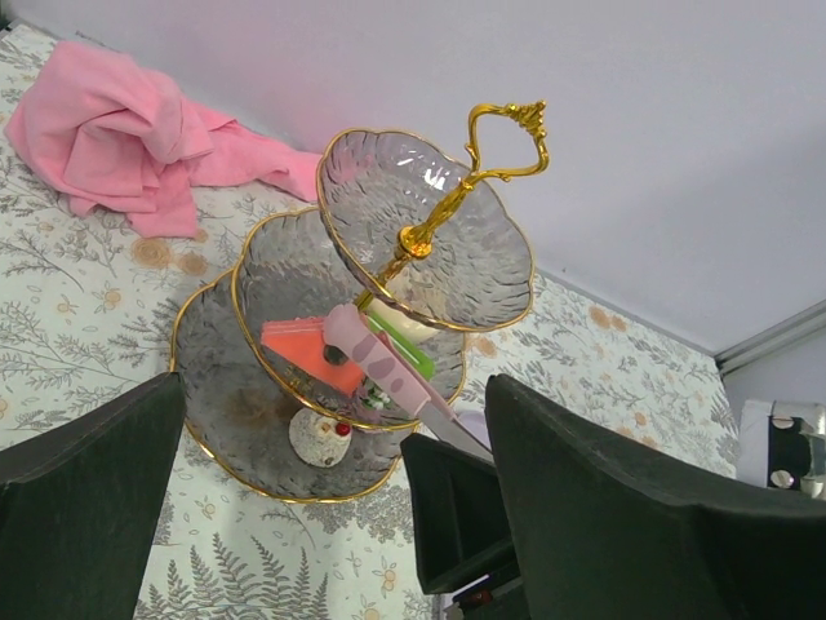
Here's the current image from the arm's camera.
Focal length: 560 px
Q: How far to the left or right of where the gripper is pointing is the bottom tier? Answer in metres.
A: left: 0.090 m
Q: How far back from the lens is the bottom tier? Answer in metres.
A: 0.490 m
